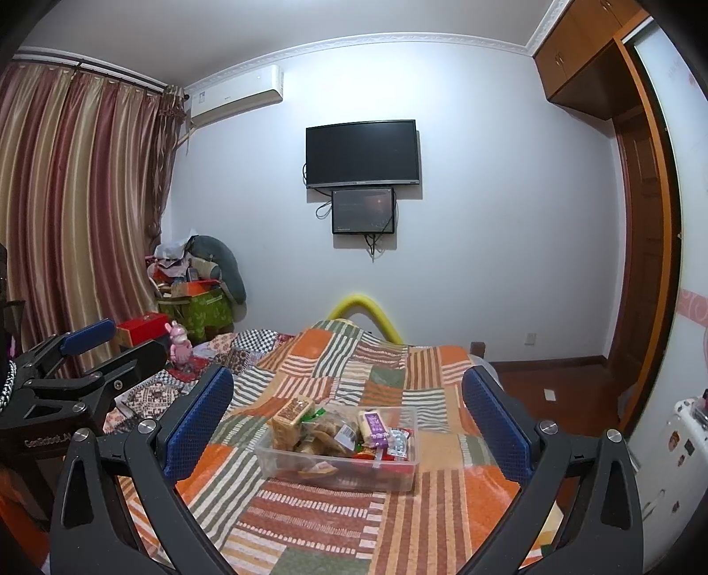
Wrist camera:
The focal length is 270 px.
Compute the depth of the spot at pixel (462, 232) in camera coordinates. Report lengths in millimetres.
I'd estimate 1597 mm.
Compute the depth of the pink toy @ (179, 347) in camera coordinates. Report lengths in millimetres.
I'd estimate 1114 mm.
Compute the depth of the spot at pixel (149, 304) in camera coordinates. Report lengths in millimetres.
I'd estimate 1617 mm.
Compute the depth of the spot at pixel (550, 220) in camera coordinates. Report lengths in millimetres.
I'd estimate 1427 mm.
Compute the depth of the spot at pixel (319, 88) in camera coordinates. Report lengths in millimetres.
I'd estimate 1553 mm.
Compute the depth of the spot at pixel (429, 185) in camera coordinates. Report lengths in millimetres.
I'd estimate 1575 mm.
